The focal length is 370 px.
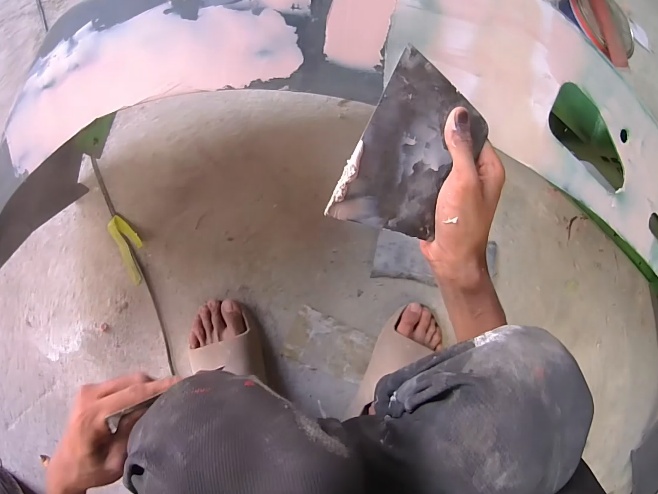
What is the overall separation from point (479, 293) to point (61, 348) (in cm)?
70.3

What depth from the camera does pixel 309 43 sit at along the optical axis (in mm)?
295

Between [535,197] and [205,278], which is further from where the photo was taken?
[535,197]

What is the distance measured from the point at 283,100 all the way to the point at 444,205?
1.302ft

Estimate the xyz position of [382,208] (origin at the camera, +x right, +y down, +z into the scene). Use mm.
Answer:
(41, -30, 281)

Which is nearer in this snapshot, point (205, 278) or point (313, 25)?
point (313, 25)

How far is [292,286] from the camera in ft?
1.970

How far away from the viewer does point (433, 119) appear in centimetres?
26.8

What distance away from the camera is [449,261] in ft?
0.943

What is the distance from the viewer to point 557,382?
169 millimetres

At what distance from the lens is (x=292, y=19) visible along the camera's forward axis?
11.30 inches

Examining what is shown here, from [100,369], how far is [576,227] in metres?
1.009

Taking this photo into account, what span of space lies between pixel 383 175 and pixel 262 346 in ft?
1.389

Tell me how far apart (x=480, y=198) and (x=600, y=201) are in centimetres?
21.9

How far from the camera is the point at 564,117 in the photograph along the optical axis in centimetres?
44.9

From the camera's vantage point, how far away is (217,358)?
52.6 centimetres

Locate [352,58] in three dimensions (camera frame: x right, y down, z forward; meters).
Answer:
(0.024, -0.168, 0.300)

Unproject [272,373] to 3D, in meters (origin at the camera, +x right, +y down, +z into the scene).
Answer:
(-0.095, 0.217, 0.605)

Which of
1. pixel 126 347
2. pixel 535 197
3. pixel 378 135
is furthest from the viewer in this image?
pixel 535 197

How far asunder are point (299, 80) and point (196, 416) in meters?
0.277

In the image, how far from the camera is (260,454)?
138 mm

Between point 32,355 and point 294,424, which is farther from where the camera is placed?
point 32,355

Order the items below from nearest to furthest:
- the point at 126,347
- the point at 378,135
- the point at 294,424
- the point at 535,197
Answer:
the point at 294,424
the point at 378,135
the point at 126,347
the point at 535,197
